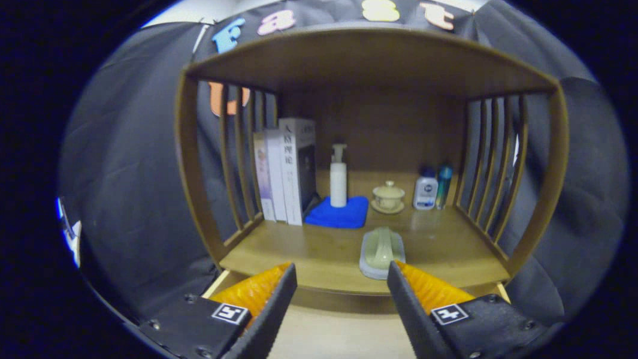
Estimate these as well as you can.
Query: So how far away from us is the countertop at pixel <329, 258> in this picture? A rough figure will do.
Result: Approx. 0.31 metres.
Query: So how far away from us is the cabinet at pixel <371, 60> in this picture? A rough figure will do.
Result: Approx. 0.25 metres.
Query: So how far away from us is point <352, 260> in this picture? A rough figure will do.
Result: Approx. 0.30 metres.
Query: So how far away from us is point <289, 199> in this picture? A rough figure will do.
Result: Approx. 0.42 metres.
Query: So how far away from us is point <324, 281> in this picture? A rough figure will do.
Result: Approx. 0.25 metres.
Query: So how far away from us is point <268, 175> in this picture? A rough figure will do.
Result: Approx. 0.42 metres.
